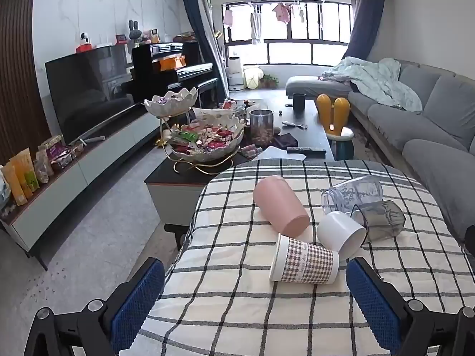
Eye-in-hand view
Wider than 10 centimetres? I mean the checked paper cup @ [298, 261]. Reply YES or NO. NO
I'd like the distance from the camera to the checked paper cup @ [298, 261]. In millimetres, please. Depth: 284 millimetres.
